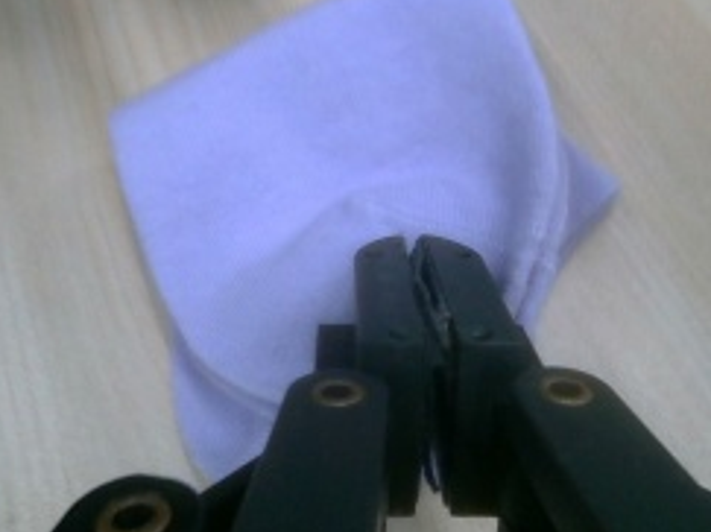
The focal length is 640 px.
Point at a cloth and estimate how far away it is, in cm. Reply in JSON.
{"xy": [361, 133], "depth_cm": 11.4}
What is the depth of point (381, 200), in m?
0.110
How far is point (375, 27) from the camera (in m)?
0.114
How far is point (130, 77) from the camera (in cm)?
16.0
